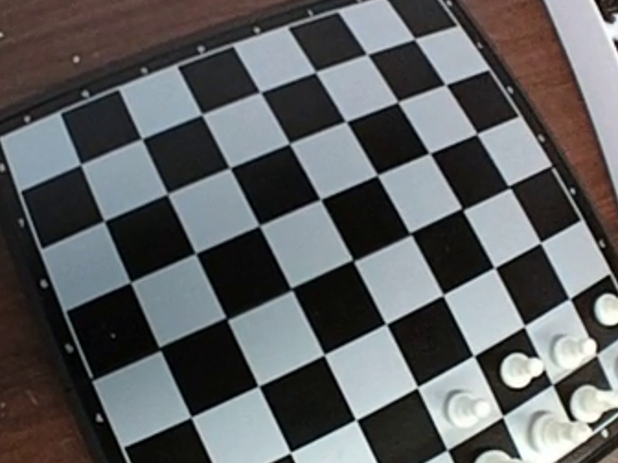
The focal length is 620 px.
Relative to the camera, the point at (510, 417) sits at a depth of 26.9 cm.
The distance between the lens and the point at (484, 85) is 32.8 cm.
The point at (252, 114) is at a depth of 29.9 cm.
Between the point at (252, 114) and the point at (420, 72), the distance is 9.5 cm.
